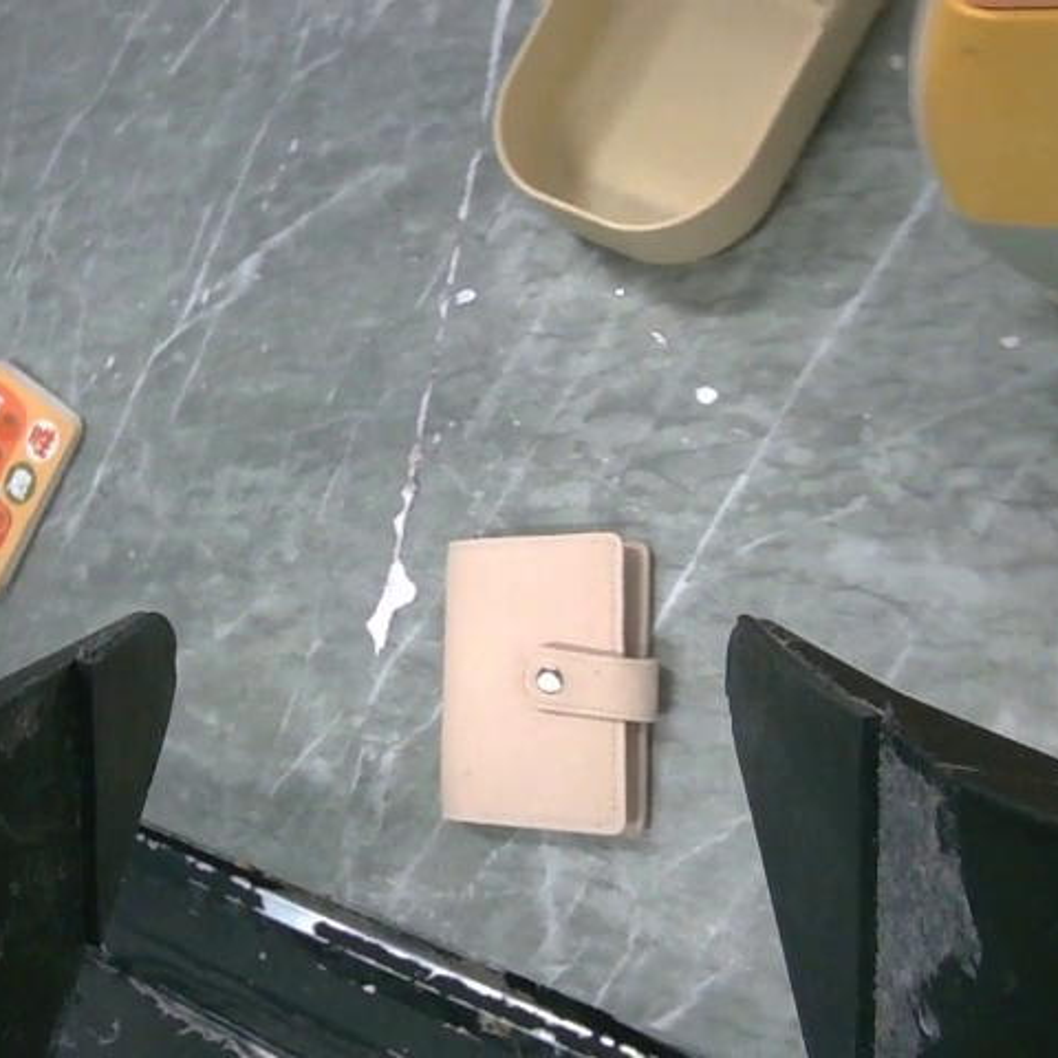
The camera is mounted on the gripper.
the card holder physical width: 8.1 centimeters
line length the card holder seen at (547, 666) to the tan tray seen at (664, 93): 22.3 centimeters
distance from camera to the card holder: 34.3 centimeters
the tan tray distance from viewpoint: 36.7 centimeters
